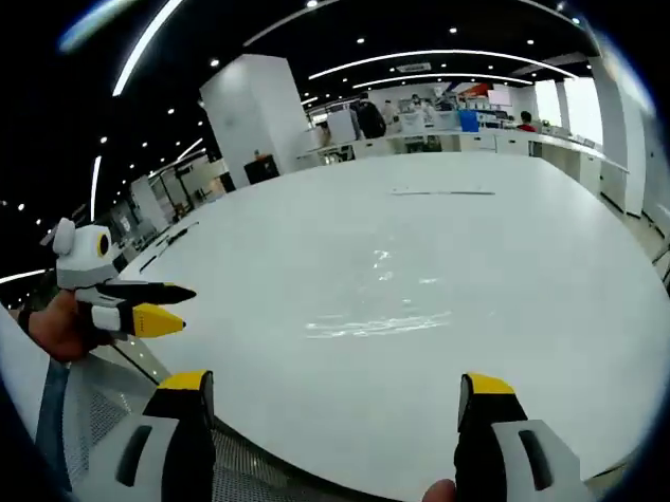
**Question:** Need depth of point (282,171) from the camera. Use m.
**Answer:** 2.538 m

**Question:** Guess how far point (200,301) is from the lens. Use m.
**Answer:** 0.378 m

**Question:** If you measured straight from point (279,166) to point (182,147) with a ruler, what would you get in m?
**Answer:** 4.208 m

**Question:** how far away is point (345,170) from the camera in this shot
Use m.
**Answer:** 0.978 m

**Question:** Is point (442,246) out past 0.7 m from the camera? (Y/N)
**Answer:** N

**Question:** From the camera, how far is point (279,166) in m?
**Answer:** 2.515 m

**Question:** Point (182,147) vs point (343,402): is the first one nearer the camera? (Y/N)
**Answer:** N

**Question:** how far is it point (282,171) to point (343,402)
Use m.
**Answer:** 2.691 m

